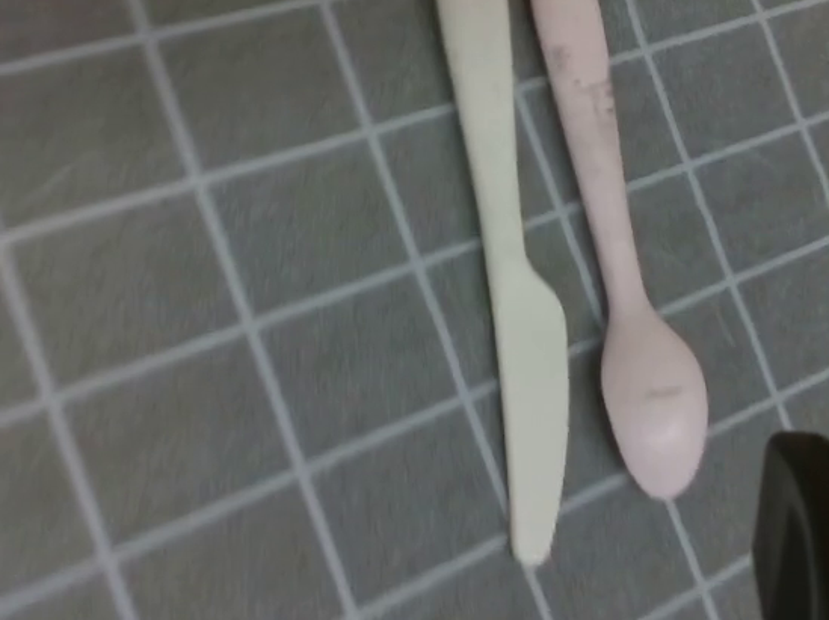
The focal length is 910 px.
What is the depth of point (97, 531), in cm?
22.0
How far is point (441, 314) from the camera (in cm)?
26.0
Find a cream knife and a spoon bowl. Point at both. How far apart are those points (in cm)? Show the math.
Cream knife: at (505, 303), depth: about 26.2 cm
Spoon bowl: at (651, 409), depth: about 26.5 cm
Difference in the image plane: about 5.3 cm
Depth difference = 26.5 - 26.2 = 0.3 cm
Distance = sqrt(difference in the image plane^2 + depth difference^2) = sqrt(5.3^2 + 0.3^2) = 5.3 cm
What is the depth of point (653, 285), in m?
0.284
